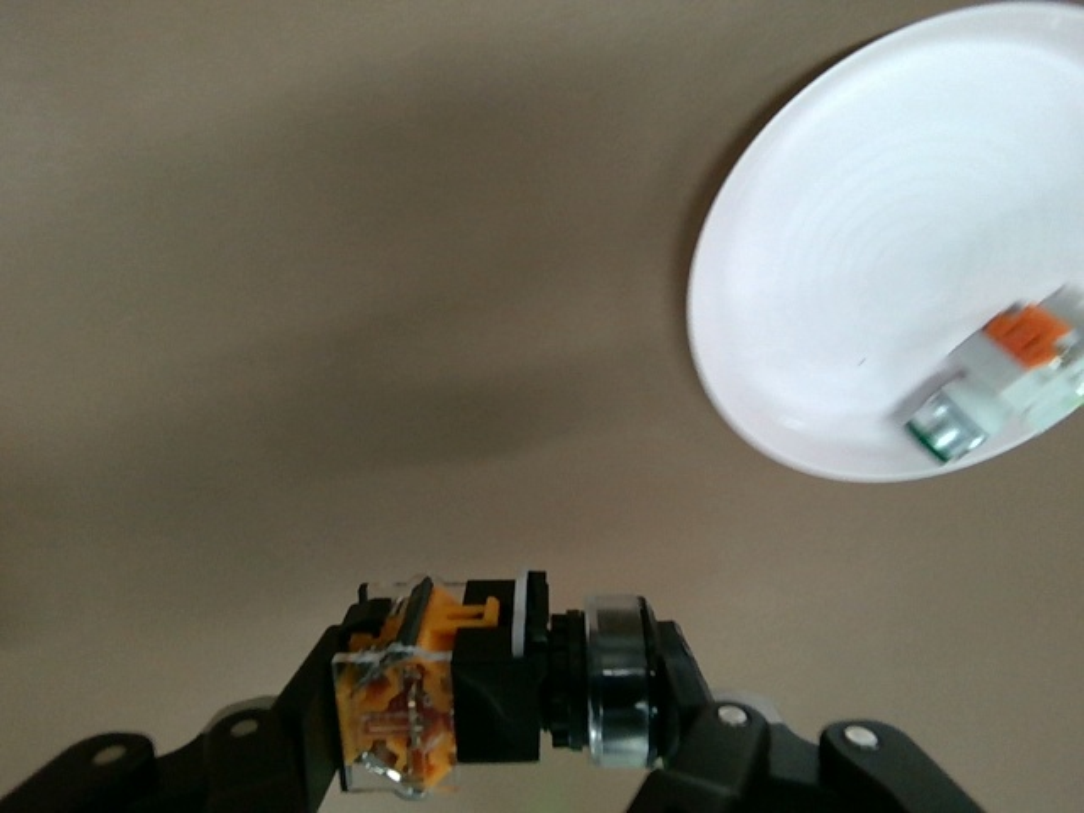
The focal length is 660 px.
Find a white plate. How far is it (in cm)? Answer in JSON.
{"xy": [905, 202], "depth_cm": 24.8}
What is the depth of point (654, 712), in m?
0.129
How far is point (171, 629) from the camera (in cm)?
38.9
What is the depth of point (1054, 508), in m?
0.328
